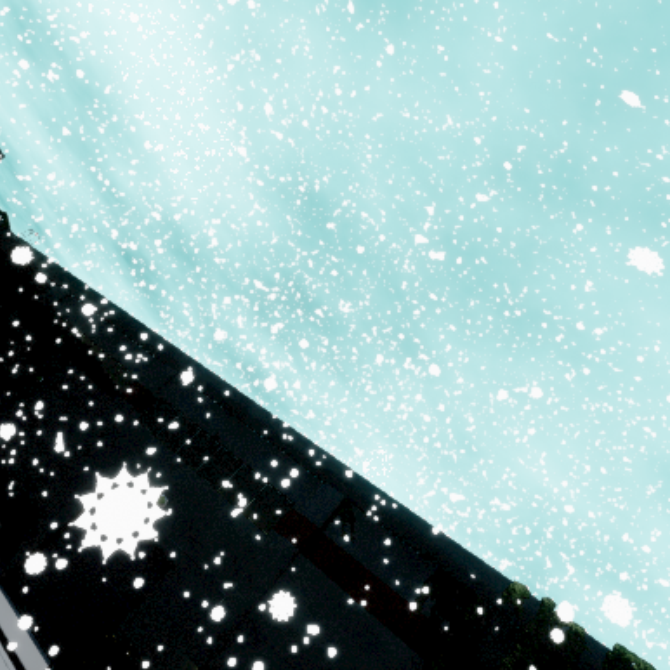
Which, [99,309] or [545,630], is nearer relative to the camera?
[545,630]

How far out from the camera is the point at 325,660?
18.4m

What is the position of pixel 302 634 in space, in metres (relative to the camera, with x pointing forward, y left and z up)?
(19.06, 0.93, -9.47)

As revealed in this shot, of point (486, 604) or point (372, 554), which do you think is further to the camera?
point (372, 554)

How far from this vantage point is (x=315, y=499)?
72.0ft

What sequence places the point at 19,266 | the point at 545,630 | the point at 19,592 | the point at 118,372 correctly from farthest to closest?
the point at 118,372 → the point at 19,266 → the point at 19,592 → the point at 545,630

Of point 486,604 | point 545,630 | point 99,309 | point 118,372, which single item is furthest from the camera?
point 99,309

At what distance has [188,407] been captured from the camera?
26554mm

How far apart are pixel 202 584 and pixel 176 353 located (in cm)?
1165

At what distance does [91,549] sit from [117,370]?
912 cm

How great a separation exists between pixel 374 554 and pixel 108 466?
12.2 meters

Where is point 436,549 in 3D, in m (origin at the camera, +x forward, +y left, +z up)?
(19.74, -3.56, -7.25)

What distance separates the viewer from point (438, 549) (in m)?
19.7

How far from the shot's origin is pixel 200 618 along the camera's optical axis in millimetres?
20082

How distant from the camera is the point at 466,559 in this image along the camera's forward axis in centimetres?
1930

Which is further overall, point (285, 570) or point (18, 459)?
point (18, 459)

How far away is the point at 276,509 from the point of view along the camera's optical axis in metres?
22.3

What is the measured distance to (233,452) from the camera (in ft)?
80.0

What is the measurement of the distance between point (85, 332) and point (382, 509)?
19727mm

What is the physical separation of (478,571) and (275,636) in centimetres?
688

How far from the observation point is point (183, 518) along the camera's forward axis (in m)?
22.8

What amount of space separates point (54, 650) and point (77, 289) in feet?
88.7

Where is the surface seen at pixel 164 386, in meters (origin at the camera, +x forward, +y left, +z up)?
(27.74, 8.08, -2.31)
